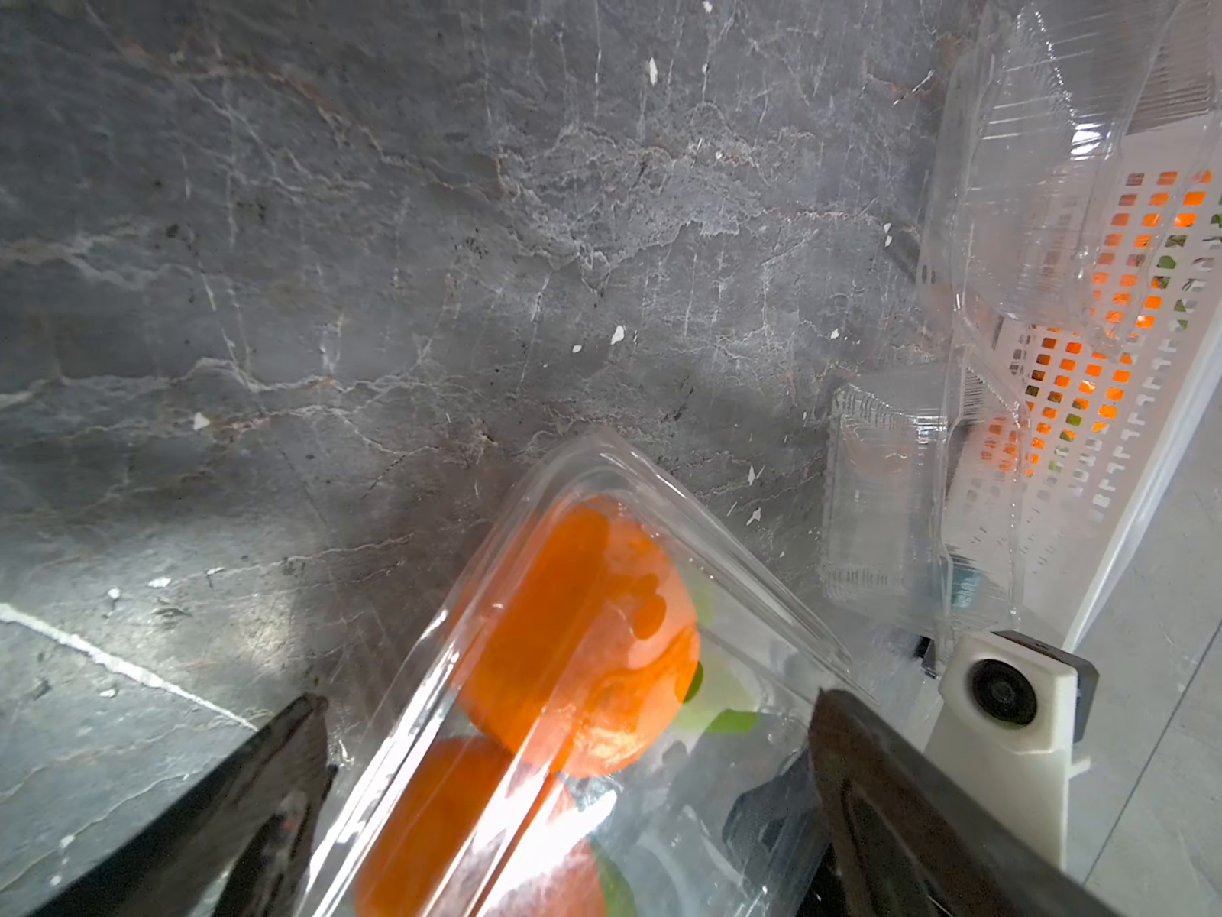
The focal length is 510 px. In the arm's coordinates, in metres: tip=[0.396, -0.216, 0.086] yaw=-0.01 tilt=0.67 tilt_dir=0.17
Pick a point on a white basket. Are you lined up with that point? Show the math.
White basket: at (1114, 409)
Spot straight below the gripper: (427, 555)
Offset right in the picture ~ 0.405 m
Offset up in the picture ~ -0.015 m (measured in the arm's xy plane; from this camera angle, the point appears above the landing spot)
Picture right, in the arm's axes = (cos(yaw), sin(yaw)) = (cos(-0.01), sin(-0.01)) = (1.000, -0.010)
Picture up, in the arm's axes = (-sin(yaw), cos(yaw)) = (0.010, 1.000)
Move = offset right * picture right + offset up * picture up = 0.405 * (1.000, -0.010) + (-0.015) * (0.010, 1.000) = (0.405, -0.019) m
Target = tip + move = (0.396, -0.216) + (0.405, -0.019) = (0.801, -0.235) m
Distance to move = sqrt(0.405**2 + (-0.019)**2) = 0.405 m
Lined up (within 0.02 m)? 0.405 >= 0.02, so no
